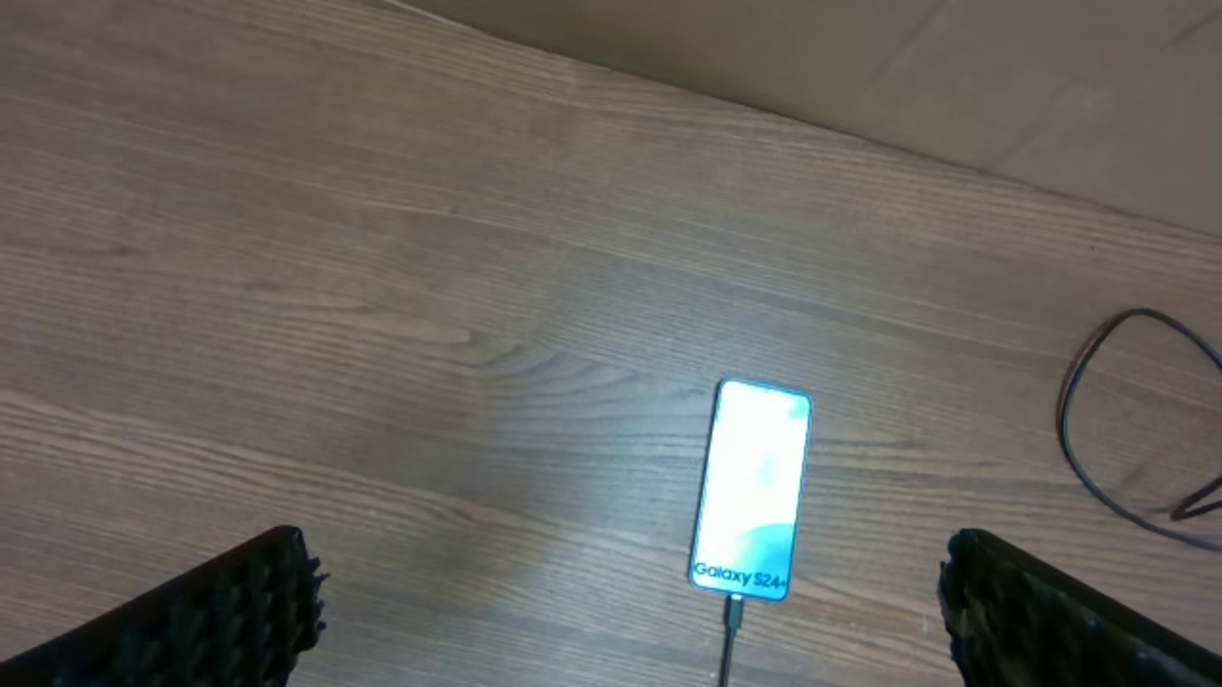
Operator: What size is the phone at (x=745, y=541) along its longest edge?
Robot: 0.159m
